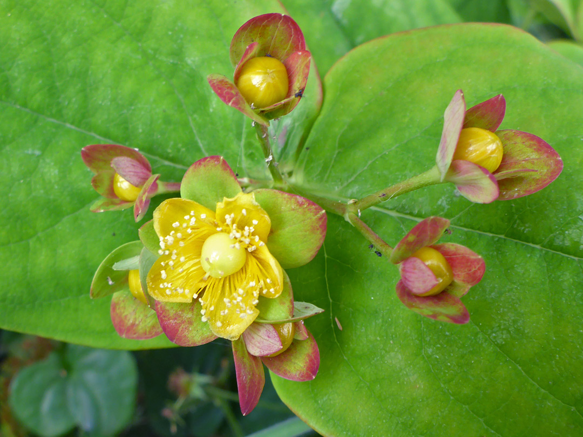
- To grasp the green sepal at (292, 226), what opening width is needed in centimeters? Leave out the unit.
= 1.1
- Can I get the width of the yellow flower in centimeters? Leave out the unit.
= 2.0
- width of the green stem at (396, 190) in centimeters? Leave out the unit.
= 0.2
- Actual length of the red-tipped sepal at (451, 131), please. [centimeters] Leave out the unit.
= 1.3
